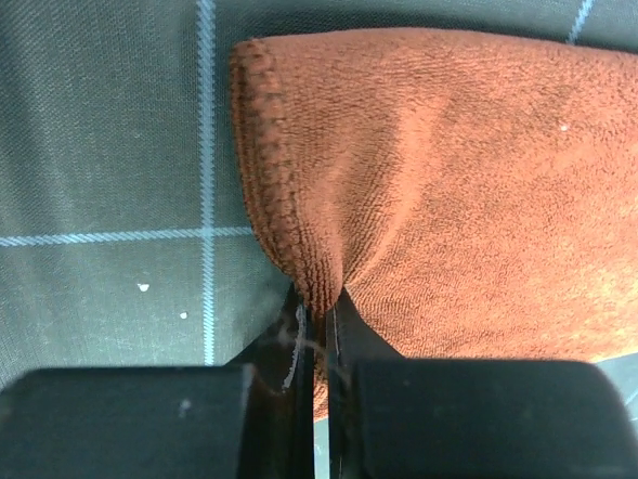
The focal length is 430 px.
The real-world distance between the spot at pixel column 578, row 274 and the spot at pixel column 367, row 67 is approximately 13.1cm.
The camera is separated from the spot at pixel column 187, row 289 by 14.0cm.
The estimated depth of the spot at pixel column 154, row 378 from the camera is 3.4cm.
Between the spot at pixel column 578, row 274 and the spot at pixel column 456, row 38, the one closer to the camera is the spot at pixel column 456, row 38.
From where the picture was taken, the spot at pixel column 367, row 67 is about 10.1cm away.
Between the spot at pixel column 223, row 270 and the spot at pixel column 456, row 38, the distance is 9.5cm.
